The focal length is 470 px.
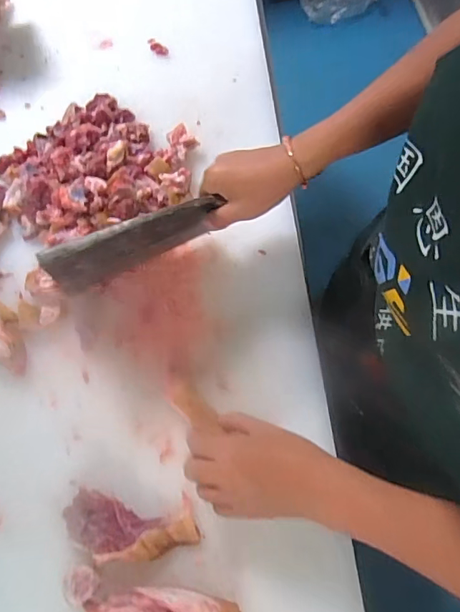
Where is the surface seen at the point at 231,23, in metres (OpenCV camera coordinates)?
(0.000, -0.451, 0.698)

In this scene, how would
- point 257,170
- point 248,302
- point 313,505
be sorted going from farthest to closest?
point 248,302
point 257,170
point 313,505

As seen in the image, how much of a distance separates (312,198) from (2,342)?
0.400 metres

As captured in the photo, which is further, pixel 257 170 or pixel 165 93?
pixel 165 93

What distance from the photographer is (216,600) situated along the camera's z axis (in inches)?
20.34

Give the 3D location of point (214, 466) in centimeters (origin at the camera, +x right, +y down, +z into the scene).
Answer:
(-1.8, 15.5, 49.5)

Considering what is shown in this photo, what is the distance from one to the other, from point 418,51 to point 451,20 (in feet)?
0.112

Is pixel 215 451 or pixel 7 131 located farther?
pixel 7 131

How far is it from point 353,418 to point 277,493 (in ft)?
0.377

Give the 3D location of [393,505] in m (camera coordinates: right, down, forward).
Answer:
(0.137, 0.165, 0.437)

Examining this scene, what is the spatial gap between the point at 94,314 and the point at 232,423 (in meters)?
0.216

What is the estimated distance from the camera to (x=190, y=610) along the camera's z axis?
50.3 centimetres

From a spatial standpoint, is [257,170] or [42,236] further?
[42,236]

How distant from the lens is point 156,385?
1.935 ft

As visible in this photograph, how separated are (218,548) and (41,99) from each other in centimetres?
64.5

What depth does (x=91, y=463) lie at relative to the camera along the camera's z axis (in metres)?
0.556

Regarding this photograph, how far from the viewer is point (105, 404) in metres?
0.578

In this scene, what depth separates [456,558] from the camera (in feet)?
1.324

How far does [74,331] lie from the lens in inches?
22.93

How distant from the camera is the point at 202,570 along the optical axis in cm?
54.0

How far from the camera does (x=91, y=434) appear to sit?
567 mm

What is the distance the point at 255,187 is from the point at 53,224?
273mm

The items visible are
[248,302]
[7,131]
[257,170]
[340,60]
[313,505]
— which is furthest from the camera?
[340,60]
